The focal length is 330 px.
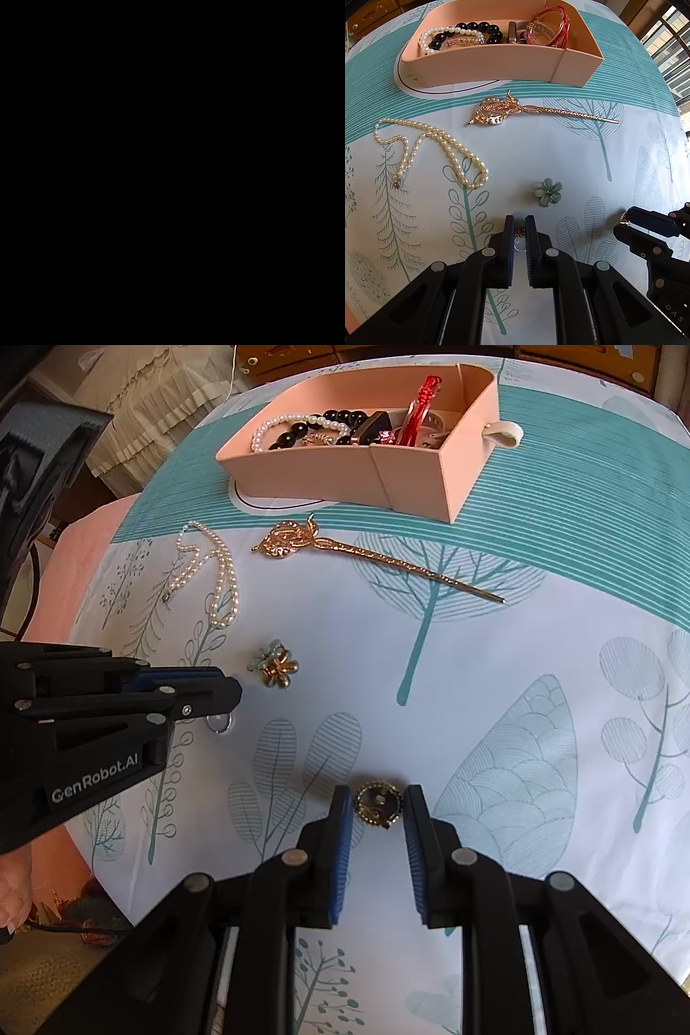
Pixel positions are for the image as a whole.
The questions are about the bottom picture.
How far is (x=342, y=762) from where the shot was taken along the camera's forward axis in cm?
14.0

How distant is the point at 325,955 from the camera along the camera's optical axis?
12.1 cm

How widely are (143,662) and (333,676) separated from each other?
3.75 inches

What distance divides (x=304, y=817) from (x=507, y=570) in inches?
5.90

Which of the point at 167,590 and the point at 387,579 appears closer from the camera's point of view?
the point at 387,579

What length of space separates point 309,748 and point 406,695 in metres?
0.05

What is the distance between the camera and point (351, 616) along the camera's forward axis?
15.6 centimetres

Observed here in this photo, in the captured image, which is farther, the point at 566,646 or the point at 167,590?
the point at 167,590

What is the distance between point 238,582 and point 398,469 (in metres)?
0.12

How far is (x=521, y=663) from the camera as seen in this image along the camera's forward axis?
122 millimetres

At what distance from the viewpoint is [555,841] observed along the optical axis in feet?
0.33

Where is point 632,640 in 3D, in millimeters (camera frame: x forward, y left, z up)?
(103, -129, 25)

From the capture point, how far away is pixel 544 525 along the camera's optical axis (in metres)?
0.13

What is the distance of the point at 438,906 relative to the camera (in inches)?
2.46

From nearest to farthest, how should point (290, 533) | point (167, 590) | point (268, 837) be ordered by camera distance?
point (268, 837) → point (290, 533) → point (167, 590)

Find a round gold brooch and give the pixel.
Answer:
(377, 804)

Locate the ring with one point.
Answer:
(219,723)

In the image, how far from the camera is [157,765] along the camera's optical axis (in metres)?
0.09

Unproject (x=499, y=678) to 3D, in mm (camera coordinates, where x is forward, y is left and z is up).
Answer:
(124, -64, 5)
